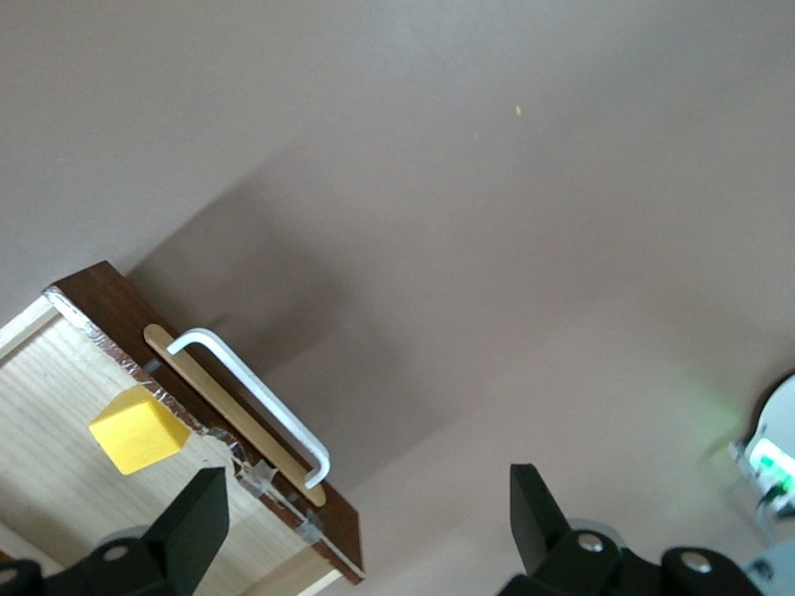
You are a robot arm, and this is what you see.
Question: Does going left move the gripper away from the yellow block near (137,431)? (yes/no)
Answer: No

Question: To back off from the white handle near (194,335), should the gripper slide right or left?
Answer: Right

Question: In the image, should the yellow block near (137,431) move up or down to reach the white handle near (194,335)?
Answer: Up

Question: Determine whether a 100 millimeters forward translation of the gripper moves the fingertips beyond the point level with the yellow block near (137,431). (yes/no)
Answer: No

